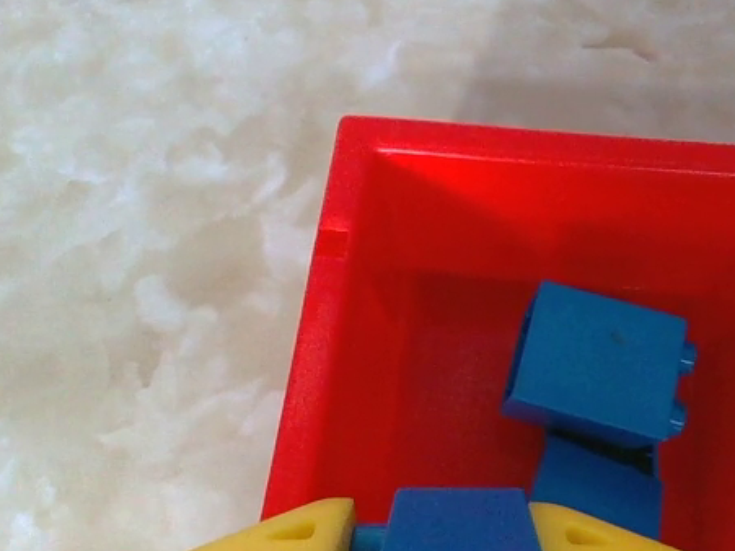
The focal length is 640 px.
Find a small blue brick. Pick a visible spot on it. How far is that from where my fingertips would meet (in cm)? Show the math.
Where the fingertips would meet: at (441, 537), depth ≈ 9.4 cm
Small blue brick: at (579, 478), depth ≈ 16.1 cm
Forward = object depth − fingertip depth = 16.1 − 9.4 = 6.7 cm
Right of the fingertips ≈ 3.5 cm
Down from the fingertips ≈ 1.0 cm
Distance = √(forward² + right² + down²) = √(6.7² + 3.5² + 1.0²) = 7.6 cm
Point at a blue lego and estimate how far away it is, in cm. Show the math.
Position in the image: (600, 362)
Opposite edges: (516, 346), (676, 388)
Size in the image = √((676 − 516)² + (388 − 346)²) = 165 px
Real size ≈ 4.0 cm
Distance = focal length × real size ÷ size in the image = 640 × 4.0 ÷ 165 = 15.5 cm
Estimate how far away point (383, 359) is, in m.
0.188
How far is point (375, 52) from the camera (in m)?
0.260
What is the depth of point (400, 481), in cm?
20.5
